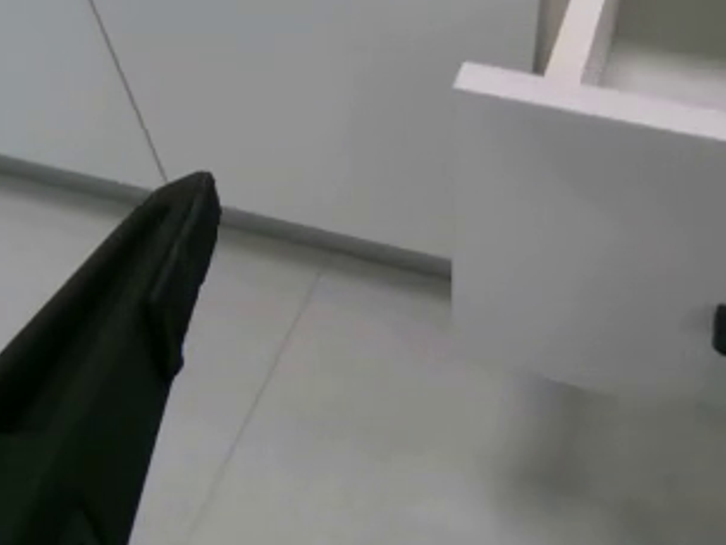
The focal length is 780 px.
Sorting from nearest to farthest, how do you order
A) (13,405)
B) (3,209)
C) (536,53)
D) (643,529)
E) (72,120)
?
(13,405) → (536,53) → (643,529) → (72,120) → (3,209)

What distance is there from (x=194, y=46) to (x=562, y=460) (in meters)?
0.50

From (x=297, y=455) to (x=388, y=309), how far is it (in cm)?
17.9

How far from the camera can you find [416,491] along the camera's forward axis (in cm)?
74.7

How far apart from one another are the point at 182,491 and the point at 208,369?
0.410 feet

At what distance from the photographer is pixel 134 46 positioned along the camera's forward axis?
2.286 ft

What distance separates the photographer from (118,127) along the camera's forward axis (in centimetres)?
78.7

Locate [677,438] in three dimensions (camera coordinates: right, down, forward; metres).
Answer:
(0.310, 0.164, 0.742)

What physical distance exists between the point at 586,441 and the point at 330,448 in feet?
0.82

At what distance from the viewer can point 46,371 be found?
92 mm

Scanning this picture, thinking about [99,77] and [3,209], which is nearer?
[99,77]

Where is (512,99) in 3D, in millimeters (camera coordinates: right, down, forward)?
(64, -74, 326)

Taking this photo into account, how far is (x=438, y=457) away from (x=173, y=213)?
0.68 m

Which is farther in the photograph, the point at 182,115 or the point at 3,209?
the point at 3,209

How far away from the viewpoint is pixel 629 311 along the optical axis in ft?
1.30

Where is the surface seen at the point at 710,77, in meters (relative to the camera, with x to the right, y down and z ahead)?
(0.263, -0.147, 0.559)

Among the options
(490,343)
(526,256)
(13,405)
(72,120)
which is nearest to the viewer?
(13,405)

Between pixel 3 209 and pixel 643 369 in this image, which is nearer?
pixel 643 369

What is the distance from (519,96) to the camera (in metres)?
0.32

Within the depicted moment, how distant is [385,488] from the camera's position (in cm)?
75.2

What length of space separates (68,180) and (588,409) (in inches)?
25.75

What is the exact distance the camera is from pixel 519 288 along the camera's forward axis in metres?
0.41

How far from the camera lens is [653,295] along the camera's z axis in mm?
382
